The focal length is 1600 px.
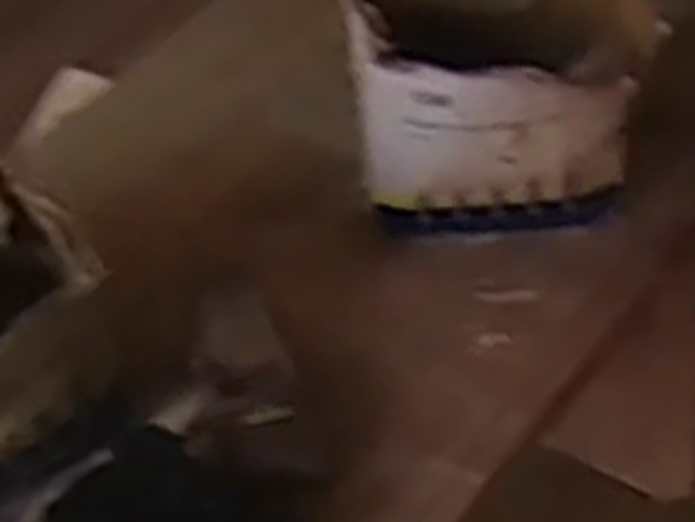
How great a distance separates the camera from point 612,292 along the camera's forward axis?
76.4cm

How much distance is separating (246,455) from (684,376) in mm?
494

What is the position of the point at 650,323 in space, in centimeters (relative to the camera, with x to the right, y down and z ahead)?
(20.3, 4.2, 106.0)

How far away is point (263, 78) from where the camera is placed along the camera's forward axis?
35.86 inches

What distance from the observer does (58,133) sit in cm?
86.5

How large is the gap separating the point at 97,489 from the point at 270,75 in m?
0.353

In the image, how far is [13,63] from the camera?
7.050ft

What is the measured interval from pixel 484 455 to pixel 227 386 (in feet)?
0.371

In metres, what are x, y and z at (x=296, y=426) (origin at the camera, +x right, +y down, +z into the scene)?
(-0.021, 0.069, 0.668)

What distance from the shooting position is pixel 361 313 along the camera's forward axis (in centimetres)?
71.7

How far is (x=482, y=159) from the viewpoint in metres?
0.733

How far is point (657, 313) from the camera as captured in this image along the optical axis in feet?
3.444

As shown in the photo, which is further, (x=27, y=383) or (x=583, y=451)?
(x=583, y=451)

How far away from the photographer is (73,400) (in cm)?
64.7

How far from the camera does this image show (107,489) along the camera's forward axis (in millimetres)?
618

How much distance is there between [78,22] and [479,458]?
1.645 meters

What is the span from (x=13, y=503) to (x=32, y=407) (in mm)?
45

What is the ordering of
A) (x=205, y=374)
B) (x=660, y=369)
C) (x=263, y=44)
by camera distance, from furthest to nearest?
(x=660, y=369), (x=263, y=44), (x=205, y=374)

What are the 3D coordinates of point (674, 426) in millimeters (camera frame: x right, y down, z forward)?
(228, 116, 1103)

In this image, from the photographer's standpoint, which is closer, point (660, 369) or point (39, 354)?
point (39, 354)

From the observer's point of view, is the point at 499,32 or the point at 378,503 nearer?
the point at 378,503

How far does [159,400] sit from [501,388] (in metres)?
0.147

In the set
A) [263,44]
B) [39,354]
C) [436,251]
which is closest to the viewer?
[39,354]
